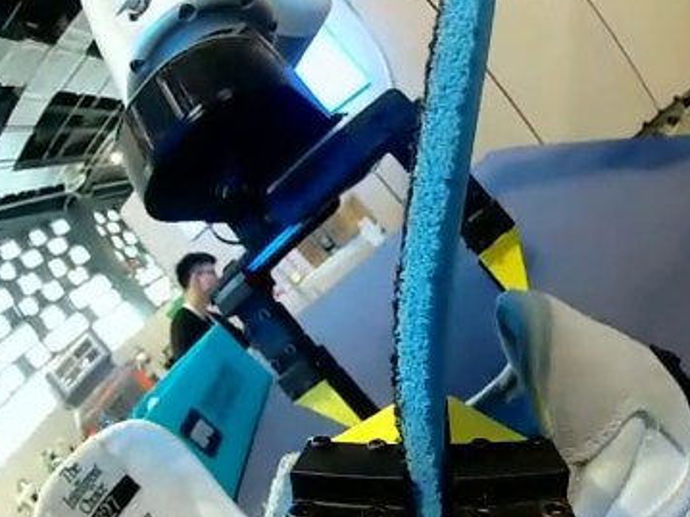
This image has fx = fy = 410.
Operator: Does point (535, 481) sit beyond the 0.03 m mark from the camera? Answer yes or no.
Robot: yes
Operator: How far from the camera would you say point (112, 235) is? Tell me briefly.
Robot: It's 5.694 m away.
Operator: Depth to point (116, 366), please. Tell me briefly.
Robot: Roughly 2.836 m from the viewpoint.
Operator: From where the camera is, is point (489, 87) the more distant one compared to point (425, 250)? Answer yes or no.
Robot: yes
